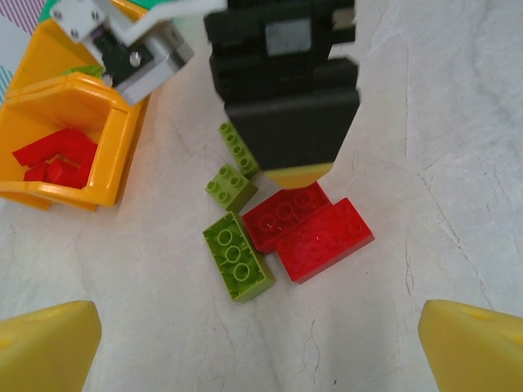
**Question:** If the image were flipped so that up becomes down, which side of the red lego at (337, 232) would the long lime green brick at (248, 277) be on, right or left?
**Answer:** left

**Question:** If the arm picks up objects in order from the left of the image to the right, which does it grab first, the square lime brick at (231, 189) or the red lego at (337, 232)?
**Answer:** the square lime brick

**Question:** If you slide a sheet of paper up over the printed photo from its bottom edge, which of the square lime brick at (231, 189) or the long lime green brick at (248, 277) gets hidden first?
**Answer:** the long lime green brick

